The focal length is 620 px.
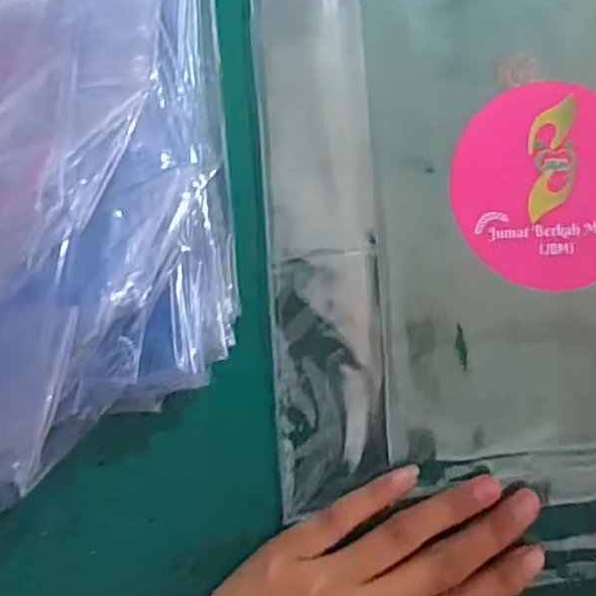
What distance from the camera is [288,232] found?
0.29 meters

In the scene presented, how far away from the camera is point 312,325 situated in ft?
0.95

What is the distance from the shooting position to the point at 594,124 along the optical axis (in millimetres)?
269

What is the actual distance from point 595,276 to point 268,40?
190mm

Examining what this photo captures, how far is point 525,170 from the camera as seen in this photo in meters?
0.28

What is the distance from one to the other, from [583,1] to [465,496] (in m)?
0.24

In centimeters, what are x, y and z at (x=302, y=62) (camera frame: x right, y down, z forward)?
(0.3, -11.0, 27.6)

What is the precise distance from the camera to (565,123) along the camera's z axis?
10.62 inches

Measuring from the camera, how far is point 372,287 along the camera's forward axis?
0.29 meters

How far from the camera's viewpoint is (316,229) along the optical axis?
0.941 feet

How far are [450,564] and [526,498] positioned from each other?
0.04 metres

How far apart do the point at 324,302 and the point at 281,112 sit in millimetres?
90

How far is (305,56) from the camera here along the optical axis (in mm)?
275

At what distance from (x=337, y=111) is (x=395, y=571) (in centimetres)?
19.6

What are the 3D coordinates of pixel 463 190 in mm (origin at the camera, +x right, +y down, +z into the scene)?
(80, -52, 281)

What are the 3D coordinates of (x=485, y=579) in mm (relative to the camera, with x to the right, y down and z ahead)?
(82, 114, 280)

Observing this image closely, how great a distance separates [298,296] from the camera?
11.37 inches

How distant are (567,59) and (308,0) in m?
0.13
